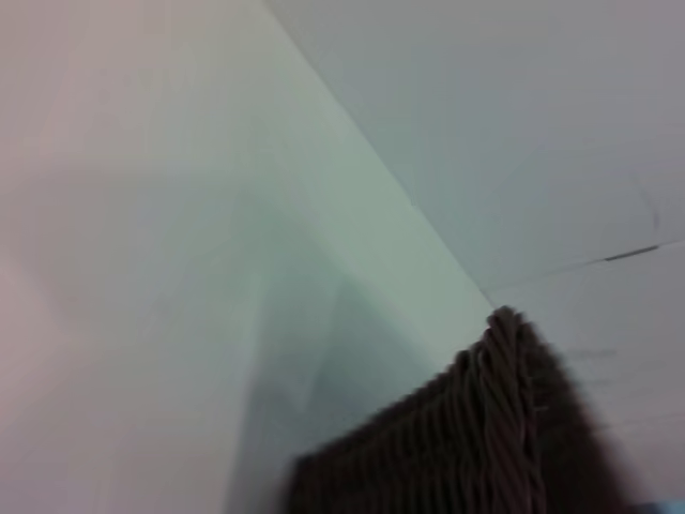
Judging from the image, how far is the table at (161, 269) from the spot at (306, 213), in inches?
about 4.9 in

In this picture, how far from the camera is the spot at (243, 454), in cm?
about 24.2 cm

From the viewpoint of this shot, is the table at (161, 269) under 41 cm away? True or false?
true

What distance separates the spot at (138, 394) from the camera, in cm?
about 20.7 cm

